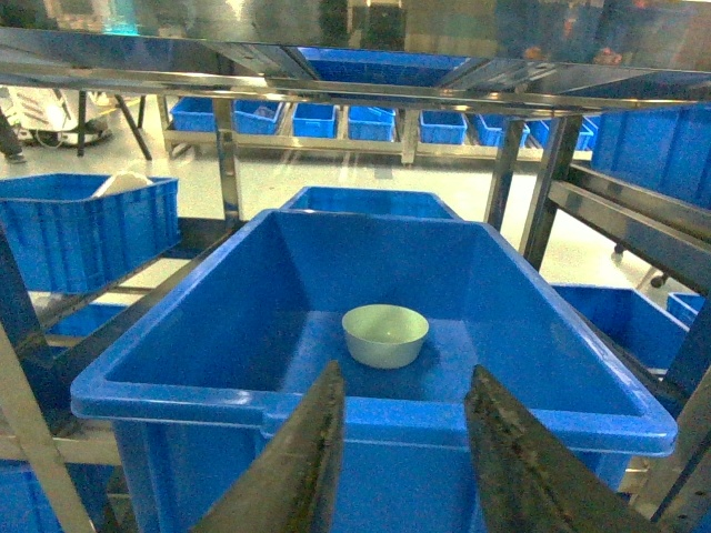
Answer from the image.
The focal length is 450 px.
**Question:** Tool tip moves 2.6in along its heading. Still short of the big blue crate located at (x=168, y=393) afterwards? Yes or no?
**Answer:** Yes.

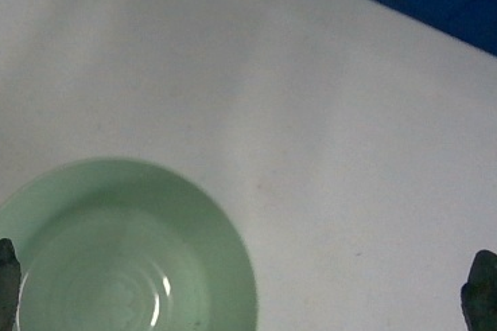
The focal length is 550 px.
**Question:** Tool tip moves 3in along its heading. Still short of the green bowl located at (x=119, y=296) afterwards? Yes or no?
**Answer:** Yes.

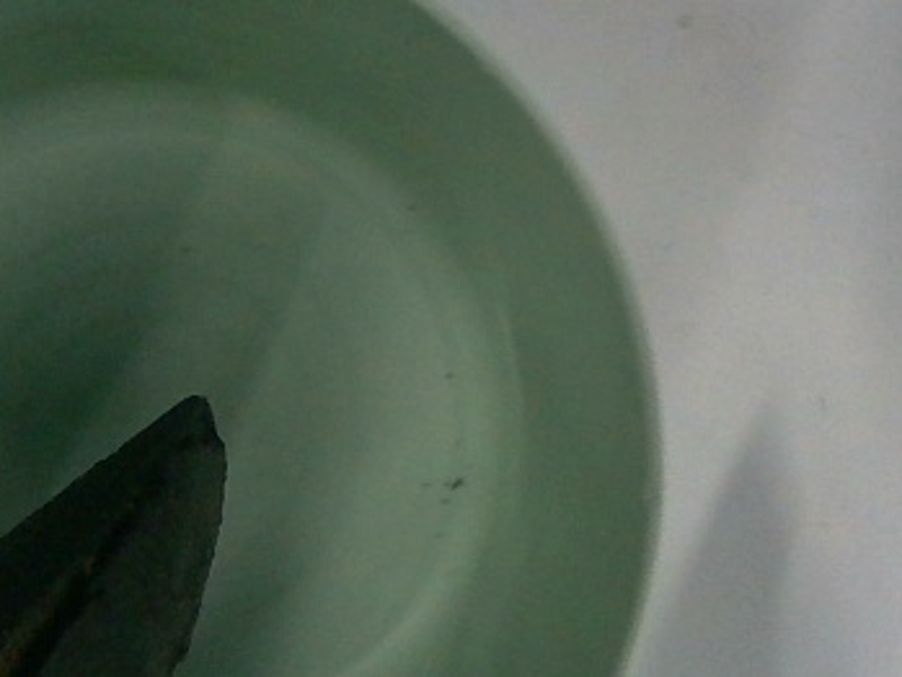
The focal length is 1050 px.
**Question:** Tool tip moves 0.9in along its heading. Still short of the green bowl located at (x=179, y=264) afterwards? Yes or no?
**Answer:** Yes.

